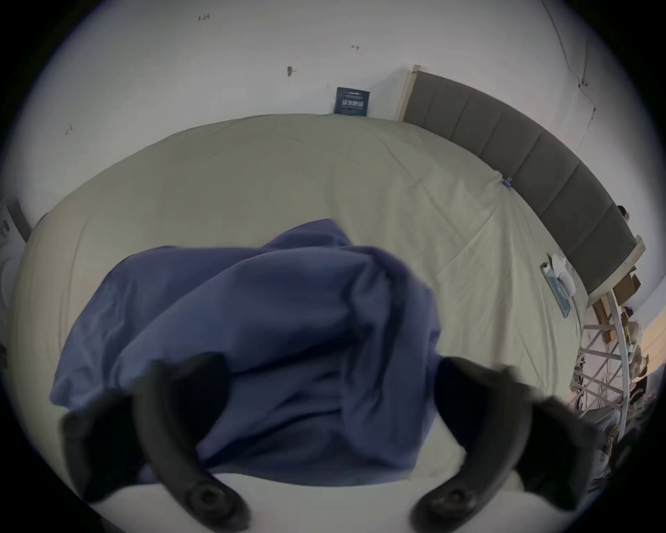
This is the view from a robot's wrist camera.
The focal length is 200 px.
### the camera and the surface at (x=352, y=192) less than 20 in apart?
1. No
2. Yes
2

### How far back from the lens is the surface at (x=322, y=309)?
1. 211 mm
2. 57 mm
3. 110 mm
3

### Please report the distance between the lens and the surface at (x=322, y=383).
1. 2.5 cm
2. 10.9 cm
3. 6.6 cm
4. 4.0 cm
2

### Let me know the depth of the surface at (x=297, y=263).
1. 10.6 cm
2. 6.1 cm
1

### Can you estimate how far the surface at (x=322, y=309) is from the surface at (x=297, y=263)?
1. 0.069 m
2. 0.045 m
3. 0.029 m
3

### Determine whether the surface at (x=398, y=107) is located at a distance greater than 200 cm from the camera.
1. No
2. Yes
1

